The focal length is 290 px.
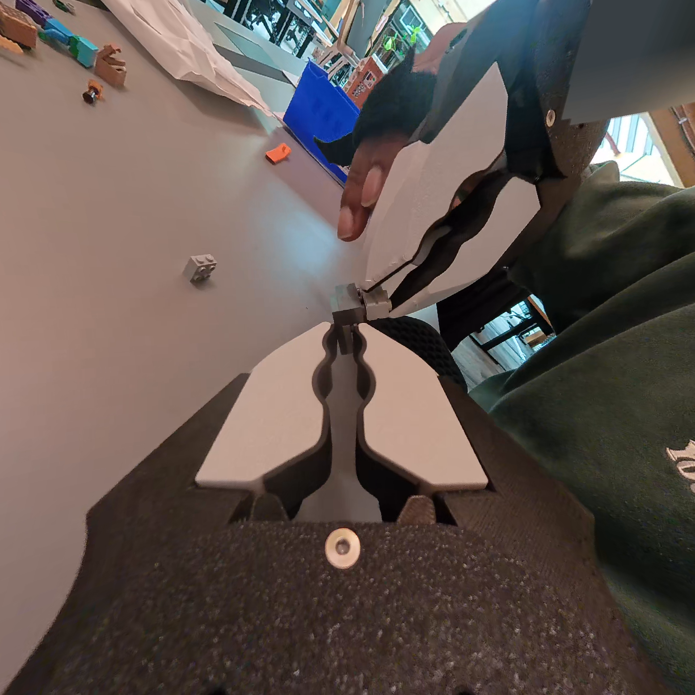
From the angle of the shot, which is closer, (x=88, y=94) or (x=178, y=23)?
(x=88, y=94)

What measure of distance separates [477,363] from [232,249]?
321.7 centimetres

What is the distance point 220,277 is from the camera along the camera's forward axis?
22.0cm

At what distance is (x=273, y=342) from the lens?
0.221 metres

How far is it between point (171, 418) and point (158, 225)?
0.143 metres

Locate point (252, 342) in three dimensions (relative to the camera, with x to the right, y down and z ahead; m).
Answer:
(-0.067, -0.003, 0.207)

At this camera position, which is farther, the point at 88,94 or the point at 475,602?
the point at 88,94

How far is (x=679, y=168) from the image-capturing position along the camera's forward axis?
3731mm

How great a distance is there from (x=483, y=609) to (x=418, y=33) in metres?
6.358

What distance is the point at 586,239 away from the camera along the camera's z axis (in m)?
0.296

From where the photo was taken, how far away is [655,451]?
19.2cm

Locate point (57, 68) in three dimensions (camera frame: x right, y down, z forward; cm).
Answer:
(-22.1, -21.2, 22.2)

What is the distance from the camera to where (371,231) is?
0.116m

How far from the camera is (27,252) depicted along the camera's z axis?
14.2 cm

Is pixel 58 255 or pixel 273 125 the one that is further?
pixel 273 125

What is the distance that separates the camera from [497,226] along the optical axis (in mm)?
132

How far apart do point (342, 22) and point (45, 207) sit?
91.0 centimetres
